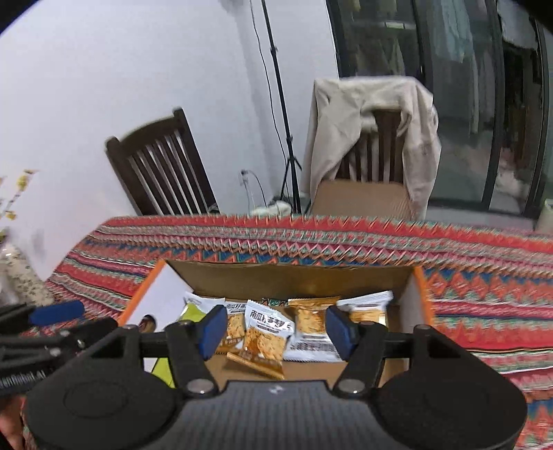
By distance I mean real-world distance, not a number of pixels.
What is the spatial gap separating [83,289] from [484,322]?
27.01 inches

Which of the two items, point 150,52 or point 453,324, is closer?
point 453,324

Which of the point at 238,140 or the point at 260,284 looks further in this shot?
the point at 238,140

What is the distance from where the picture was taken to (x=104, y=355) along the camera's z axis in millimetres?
68

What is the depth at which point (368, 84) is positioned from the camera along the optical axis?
0.788m

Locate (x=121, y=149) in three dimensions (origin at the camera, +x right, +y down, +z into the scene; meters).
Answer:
(-0.482, -0.311, 0.645)

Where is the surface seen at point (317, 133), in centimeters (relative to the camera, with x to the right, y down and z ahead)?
(16.1, -47.0, 95.4)

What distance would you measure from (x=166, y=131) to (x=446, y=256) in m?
0.962

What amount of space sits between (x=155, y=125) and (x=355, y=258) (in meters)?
0.829

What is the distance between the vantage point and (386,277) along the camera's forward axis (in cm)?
26.2

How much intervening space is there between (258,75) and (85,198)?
1.333 metres

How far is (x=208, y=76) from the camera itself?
1.050 meters

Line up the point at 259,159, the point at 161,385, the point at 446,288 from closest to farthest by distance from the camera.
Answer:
the point at 161,385, the point at 446,288, the point at 259,159

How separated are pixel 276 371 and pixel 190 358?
0.199m

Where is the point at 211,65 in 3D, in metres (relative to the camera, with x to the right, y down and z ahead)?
(-0.342, -0.950, 1.049)

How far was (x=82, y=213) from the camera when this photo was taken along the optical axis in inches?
22.91

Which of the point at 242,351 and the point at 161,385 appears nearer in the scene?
the point at 161,385

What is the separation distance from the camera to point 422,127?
0.779 m

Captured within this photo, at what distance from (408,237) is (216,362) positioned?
1.120 feet

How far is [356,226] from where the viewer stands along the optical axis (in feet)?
1.407

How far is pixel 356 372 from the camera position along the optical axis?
2.43 inches

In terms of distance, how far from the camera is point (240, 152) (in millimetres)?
1452

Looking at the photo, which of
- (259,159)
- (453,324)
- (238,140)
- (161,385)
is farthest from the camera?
(259,159)
